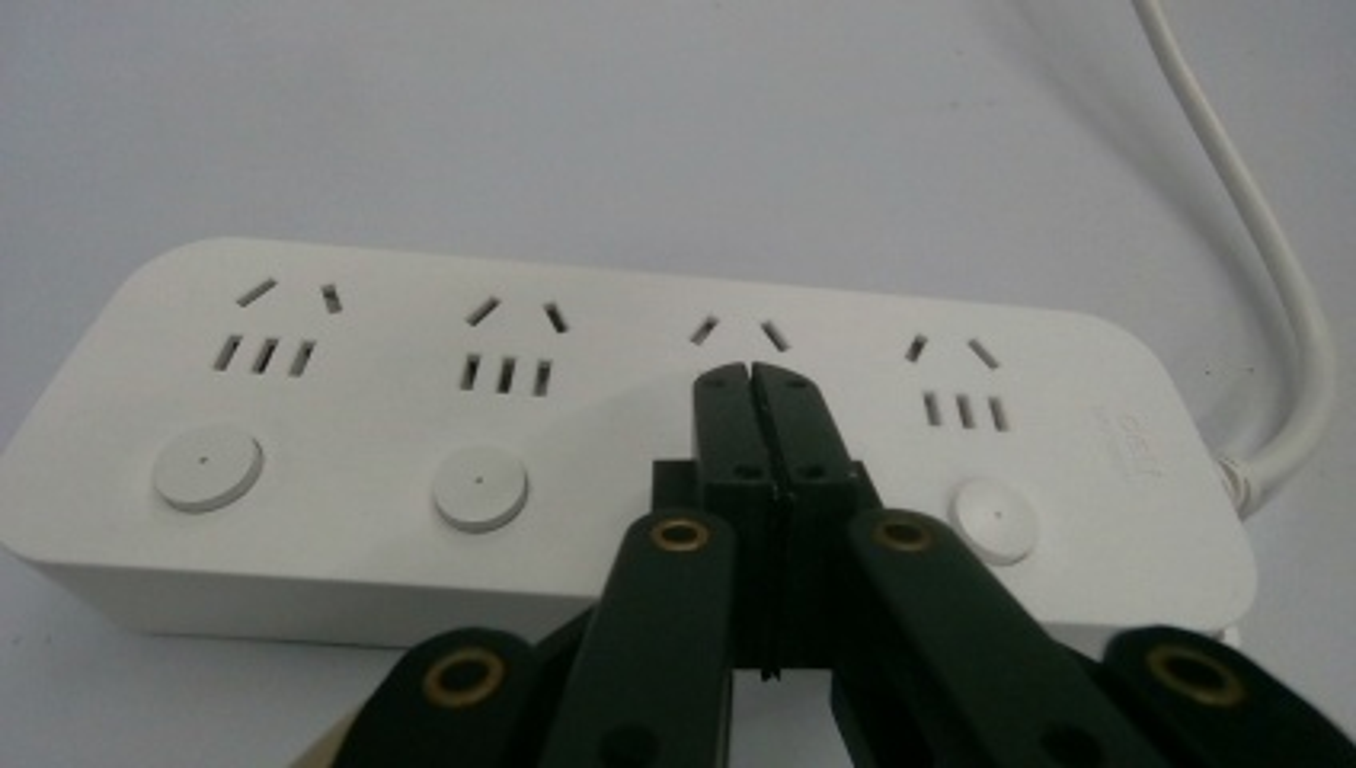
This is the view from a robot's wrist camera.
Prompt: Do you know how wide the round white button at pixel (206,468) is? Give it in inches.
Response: 0.6 inches.

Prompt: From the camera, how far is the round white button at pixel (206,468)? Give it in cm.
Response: 10.5 centimetres.

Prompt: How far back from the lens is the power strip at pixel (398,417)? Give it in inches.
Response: 4.6 inches.

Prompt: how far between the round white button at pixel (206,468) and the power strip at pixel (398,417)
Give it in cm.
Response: 2.8 centimetres.

